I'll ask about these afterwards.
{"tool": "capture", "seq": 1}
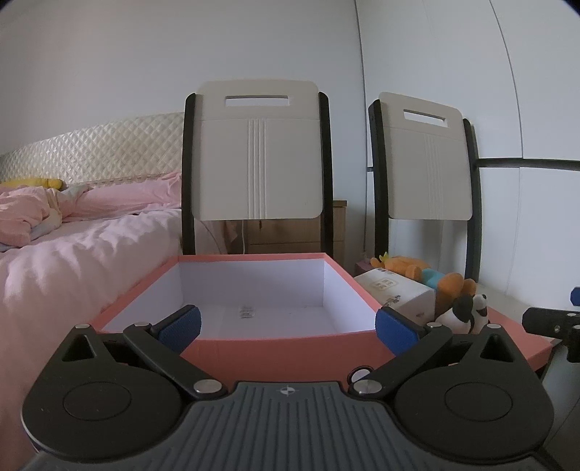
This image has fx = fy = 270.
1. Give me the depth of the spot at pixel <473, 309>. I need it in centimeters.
approximately 32.1 cm
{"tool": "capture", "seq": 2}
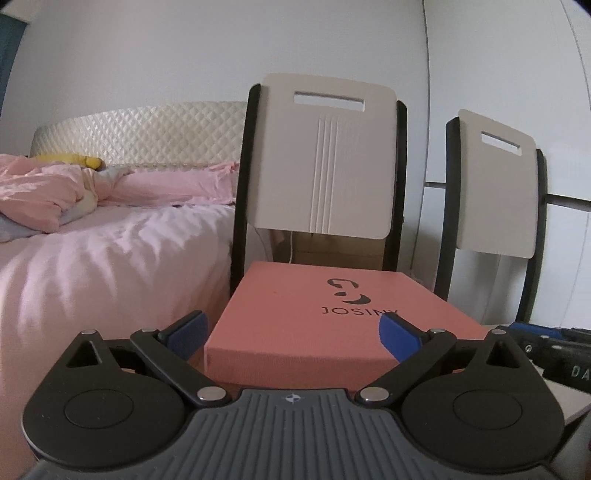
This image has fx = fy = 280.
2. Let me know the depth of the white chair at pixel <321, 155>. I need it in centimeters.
approximately 52.7 cm
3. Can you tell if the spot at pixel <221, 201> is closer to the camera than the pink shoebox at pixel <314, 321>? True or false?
false
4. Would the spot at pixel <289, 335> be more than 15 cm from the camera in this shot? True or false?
true
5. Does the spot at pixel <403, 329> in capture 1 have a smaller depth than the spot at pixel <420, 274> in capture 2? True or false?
true
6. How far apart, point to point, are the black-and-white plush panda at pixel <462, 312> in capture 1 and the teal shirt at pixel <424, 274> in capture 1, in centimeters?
approximately 14.5 cm
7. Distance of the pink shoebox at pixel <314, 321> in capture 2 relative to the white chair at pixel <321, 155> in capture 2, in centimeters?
approximately 36.6 cm
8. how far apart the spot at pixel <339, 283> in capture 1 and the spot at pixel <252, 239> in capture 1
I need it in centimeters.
approximately 65.4 cm
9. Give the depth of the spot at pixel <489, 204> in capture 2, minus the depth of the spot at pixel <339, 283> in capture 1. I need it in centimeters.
9.4 cm
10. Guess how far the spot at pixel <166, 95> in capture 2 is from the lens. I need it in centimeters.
approximately 125.9 cm
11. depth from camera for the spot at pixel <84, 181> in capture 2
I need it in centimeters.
approximately 73.4 cm
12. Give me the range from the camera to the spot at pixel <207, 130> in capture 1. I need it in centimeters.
approximately 56.0 cm
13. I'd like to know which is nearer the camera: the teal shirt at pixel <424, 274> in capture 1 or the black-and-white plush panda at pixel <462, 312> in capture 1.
the black-and-white plush panda
